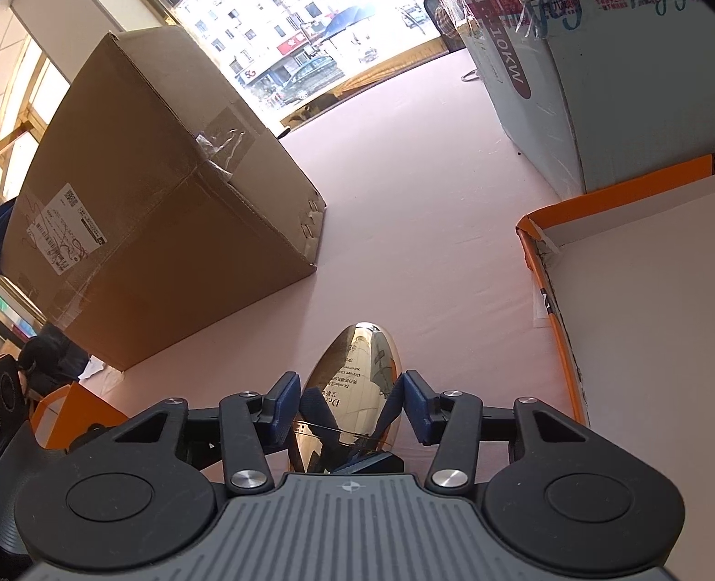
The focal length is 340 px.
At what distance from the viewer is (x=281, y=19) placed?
8.669 ft

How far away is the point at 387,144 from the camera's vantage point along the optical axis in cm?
44.5

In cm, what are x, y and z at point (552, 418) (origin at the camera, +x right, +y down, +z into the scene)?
(5.1, 3.3, 7.4)

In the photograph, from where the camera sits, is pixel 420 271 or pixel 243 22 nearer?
pixel 420 271

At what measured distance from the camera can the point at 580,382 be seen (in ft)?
0.430

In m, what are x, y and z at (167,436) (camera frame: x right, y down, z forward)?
(-0.044, 0.033, 0.065)

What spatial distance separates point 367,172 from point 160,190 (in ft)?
0.831

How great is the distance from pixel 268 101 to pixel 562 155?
3.872 meters

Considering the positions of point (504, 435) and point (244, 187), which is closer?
point (504, 435)

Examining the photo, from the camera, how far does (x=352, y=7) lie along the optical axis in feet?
8.458

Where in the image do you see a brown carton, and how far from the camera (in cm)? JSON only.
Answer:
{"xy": [143, 211], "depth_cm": 25.6}

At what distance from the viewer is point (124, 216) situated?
0.846 ft

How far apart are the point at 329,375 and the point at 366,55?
3737 mm

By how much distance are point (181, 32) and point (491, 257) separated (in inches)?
14.01

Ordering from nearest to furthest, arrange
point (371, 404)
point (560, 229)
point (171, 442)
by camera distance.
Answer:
point (171, 442)
point (371, 404)
point (560, 229)

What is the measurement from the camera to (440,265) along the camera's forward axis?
0.238m

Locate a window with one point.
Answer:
[312,51]

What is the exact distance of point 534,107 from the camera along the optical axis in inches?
6.26

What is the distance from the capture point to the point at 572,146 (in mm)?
144
